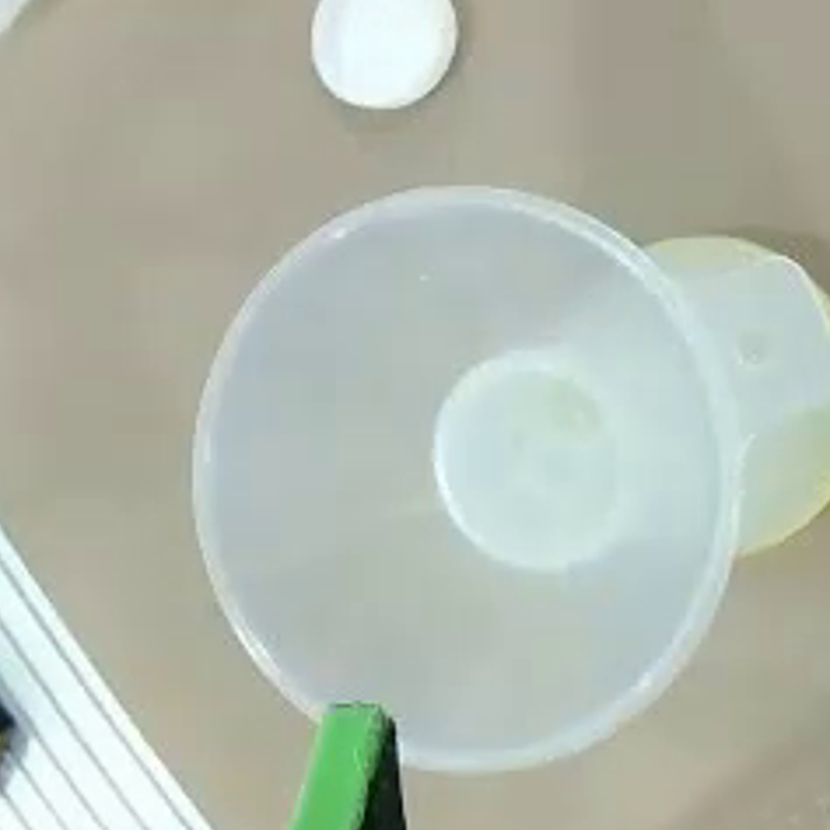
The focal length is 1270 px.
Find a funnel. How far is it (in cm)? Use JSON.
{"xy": [502, 432], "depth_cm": 26.5}
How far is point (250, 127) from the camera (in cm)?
46.5
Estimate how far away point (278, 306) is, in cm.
22.3
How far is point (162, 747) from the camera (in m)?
0.517
